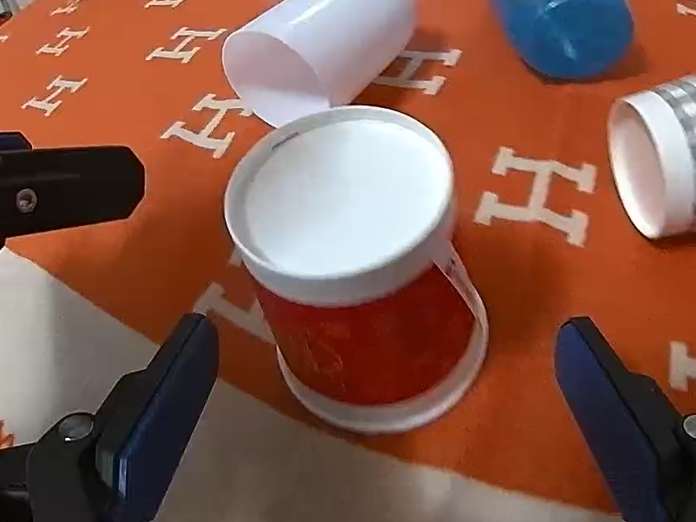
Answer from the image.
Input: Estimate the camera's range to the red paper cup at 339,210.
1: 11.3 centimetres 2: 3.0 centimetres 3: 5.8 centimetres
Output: 1
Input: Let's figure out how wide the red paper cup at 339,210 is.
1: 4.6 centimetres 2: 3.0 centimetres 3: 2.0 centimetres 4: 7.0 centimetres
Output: 1
